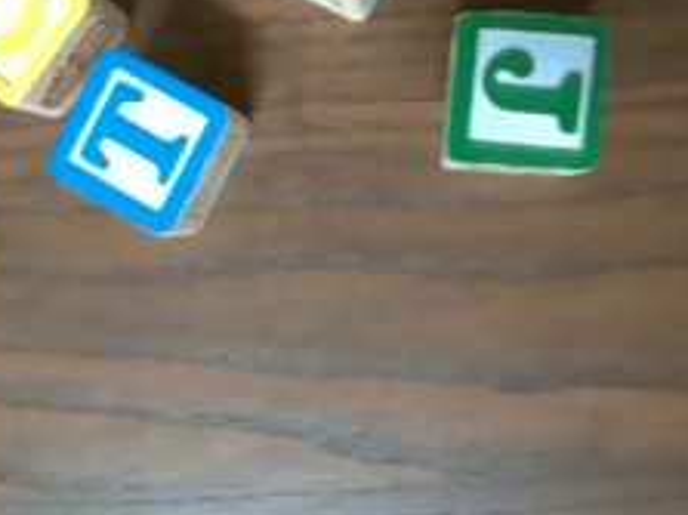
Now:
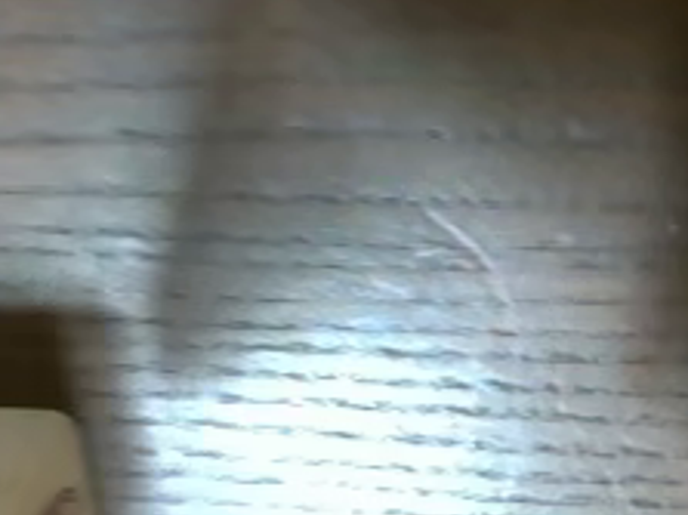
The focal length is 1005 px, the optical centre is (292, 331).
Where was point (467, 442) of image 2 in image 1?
out of view
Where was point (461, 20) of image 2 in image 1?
out of view
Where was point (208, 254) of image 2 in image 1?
out of view
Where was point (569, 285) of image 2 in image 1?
out of view
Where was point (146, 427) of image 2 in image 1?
out of view
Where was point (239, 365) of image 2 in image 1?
out of view
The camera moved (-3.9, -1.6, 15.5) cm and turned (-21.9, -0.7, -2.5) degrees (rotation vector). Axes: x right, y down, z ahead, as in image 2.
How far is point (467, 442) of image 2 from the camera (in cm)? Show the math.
Same point in image 1: out of view, so can't triangulate
Estimated depth ≈ 11.7 cm
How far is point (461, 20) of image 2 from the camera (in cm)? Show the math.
Same point in image 1: out of view, so can't triangulate
Estimated depth ≈ 9.5 cm
